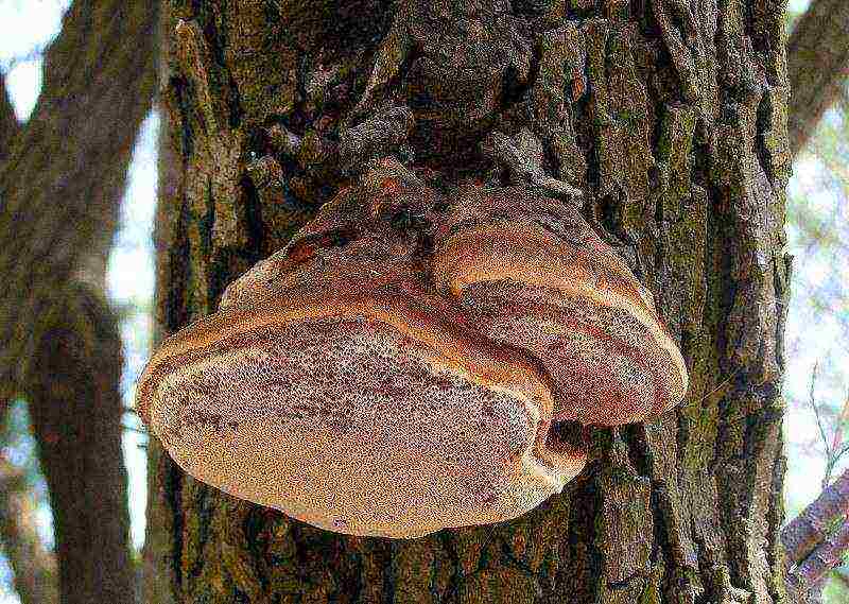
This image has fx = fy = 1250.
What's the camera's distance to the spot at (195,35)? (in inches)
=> 22.2in
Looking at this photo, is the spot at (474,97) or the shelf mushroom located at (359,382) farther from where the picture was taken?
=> the spot at (474,97)
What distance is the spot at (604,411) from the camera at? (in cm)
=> 49.1cm
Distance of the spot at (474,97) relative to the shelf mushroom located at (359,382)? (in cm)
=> 15.1cm
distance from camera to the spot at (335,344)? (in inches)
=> 15.9in
